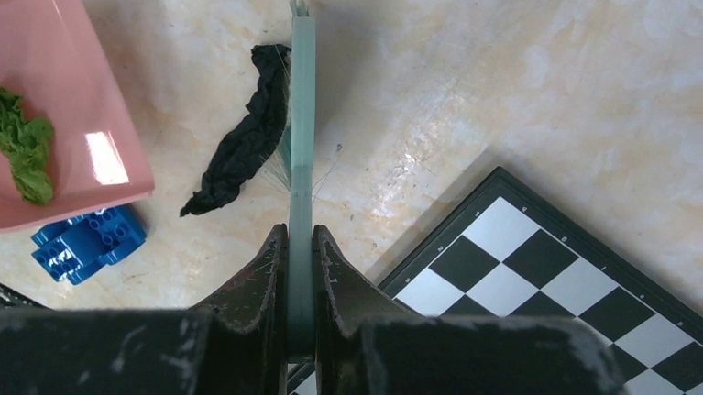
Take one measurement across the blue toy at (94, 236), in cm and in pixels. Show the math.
Actual size ≈ 8.6 cm
Endpoints: (42, 265), (133, 215)
Size in the image = √((133 - 42)² + (265 - 215)²) = 104 px
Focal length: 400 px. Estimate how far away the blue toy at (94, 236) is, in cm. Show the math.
Depth = focal length × actual size / size in the image = 400 × 8.6 / 104 = 33.1 cm
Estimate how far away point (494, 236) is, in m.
0.268
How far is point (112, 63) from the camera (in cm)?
28.6
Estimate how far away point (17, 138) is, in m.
0.248
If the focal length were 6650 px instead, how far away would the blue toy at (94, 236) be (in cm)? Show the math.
Depth = focal length × actual size / size in the image = 6650 × 8.6 / 104 = 549.9 cm
